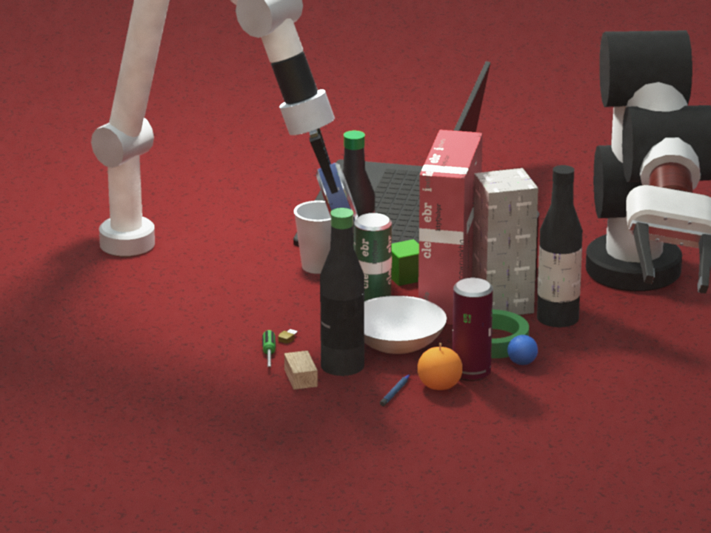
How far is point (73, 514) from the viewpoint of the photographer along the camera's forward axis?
3.034m

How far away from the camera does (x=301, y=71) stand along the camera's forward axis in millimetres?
3369

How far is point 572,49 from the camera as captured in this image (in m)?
4.474

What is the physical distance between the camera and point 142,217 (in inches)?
147.11

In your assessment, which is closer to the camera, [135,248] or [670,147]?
[670,147]

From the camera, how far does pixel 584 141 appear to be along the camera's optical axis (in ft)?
13.419

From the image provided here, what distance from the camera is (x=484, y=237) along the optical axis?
11.371 ft

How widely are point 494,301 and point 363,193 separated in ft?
0.804

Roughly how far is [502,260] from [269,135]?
0.762 m

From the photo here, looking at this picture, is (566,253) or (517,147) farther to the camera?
(517,147)

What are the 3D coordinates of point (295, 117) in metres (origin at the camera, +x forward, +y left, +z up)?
(3.375, 0.082, 0.205)

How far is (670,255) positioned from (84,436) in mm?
941

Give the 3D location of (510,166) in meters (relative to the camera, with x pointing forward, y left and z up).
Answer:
(3.994, -0.252, 0.162)

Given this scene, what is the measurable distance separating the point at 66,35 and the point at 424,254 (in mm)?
1323

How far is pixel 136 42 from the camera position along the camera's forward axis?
3526 mm

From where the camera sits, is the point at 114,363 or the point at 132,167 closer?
the point at 114,363

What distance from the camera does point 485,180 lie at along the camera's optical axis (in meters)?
3.460
